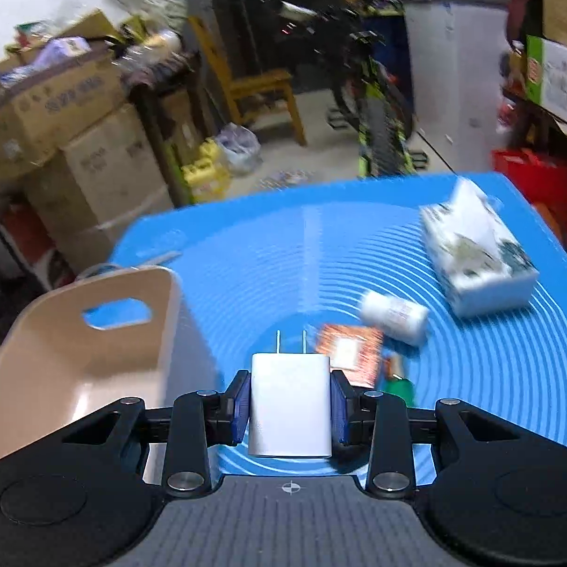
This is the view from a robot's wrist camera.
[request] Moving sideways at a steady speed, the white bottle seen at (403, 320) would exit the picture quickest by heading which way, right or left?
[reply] right
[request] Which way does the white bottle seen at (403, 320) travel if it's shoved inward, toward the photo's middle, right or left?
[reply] left
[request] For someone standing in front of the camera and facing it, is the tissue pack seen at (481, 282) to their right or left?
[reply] left
